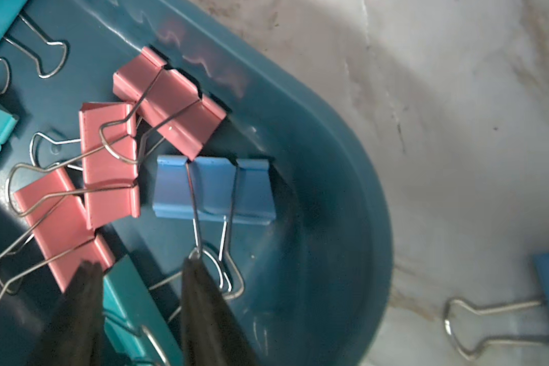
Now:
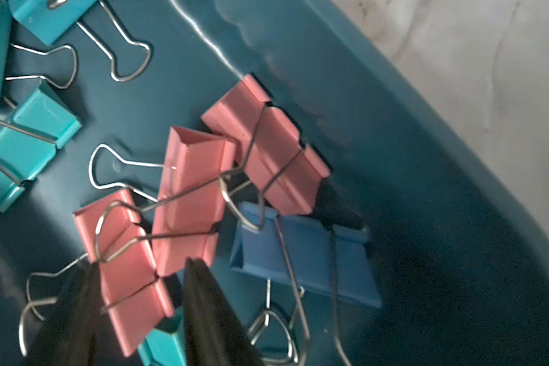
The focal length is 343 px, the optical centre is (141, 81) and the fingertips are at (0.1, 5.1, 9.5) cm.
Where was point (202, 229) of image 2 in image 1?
[122, 185]
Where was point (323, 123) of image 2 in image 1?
[211, 74]
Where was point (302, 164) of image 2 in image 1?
[201, 111]
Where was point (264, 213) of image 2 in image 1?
[178, 161]
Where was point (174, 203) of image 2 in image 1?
[85, 162]
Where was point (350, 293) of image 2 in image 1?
[249, 211]
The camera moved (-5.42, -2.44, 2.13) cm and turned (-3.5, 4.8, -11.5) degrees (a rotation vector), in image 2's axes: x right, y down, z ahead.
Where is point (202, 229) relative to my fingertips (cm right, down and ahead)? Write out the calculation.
Match in image 1: (122, 185)
Lens distortion: small
Without the rotation = (122, 185) rotated by (3.5, -4.8, 11.5) degrees = (75, 155)
Parallax in x = 75 - 202 = -127 px
Pixels from centre = 75 - 141 = -66 px
Depth = (focal length * move right - pixels from centre * move ahead) / parallax = (343 * (-5.42) - (-66) * 2.13) / (-127) = (-1859.06 - (-140.58)) / (-127) = -1718.48 / (-127) = 13.5 cm
Right of the camera: about 2.4 cm
Down from the camera: about 5.4 cm
From the fingertips = (right, down, depth) - fingertips = (2.4, 5.4, 13.5) - (0.1, 5.1, 9.5) = (2.3, 0.3, 4.0) cm
Is that point where the fingertips would close? no
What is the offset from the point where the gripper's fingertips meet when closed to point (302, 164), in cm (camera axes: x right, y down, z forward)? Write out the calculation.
Match in image 1: (201, 111)
Lens distortion: small
Without the rotation = (201, 111) rotated by (3.5, -4.8, 11.5) degrees = (167, 98)
Parallax in x = 167 - 302 = -135 px
Pixels from centre = 167 - 141 = 26 px
Depth = (focal length * move right - pixels from centre * move ahead) / parallax = (343 * (-5.42) - 26 * 2.13) / (-135) = (-1859.06 - 55.38) / (-135) = -1914.44 / (-135) = 14.2 cm
Right of the camera: about 6.7 cm
Down from the camera: about 3.2 cm
From the fingertips = (right, down, depth) - fingertips = (6.7, 3.2, 14.2) - (0.1, 5.1, 9.5) = (6.6, -1.9, 4.7) cm
Is that point where the fingertips would close? no
